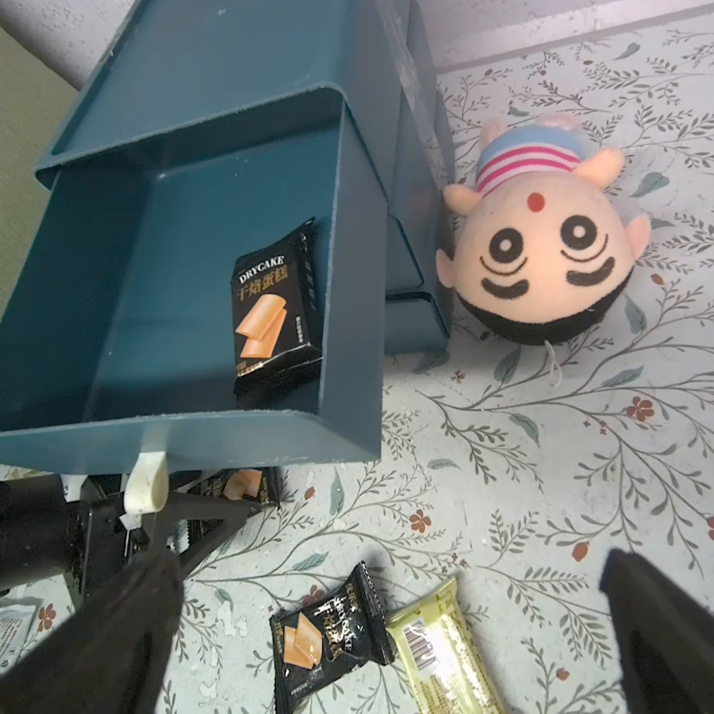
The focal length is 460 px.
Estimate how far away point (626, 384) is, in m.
0.32
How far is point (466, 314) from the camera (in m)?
0.38
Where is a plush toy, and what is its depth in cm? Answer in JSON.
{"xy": [547, 250], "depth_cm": 28.0}
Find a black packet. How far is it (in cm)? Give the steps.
Position in the image: (348, 620)
Edges: (274, 666), (383, 608)
Size in the image = √((383 − 274)² + (666 − 608)²) = 123 px
Actual size ≈ 8.1 cm
Depth = focal length × actual size / size in the image = 460 × 8.1 / 123 = 30.3 cm
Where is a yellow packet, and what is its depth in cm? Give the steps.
Position in the image: (457, 699)
Edges: (412, 690), (480, 660)
Size in the image = √((480 − 412)² + (690 − 660)²) = 74 px
Actual size ≈ 4.3 cm
Depth = focal length × actual size / size in the image = 460 × 4.3 / 74 = 26.7 cm
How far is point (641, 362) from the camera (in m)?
0.32
